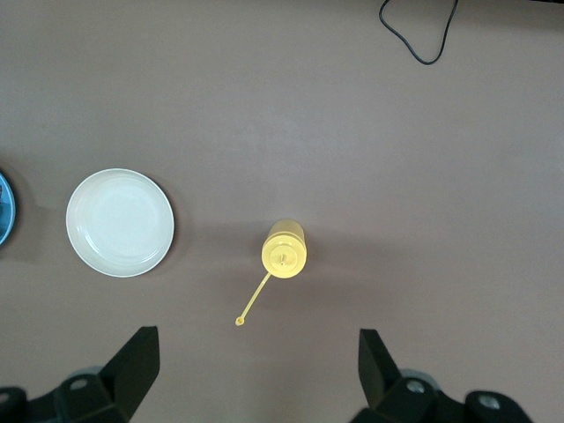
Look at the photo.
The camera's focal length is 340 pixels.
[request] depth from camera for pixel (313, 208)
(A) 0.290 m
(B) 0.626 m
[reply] (B)
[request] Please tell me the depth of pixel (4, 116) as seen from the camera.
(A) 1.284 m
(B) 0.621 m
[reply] (B)
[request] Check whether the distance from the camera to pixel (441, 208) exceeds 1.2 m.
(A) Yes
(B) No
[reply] (B)
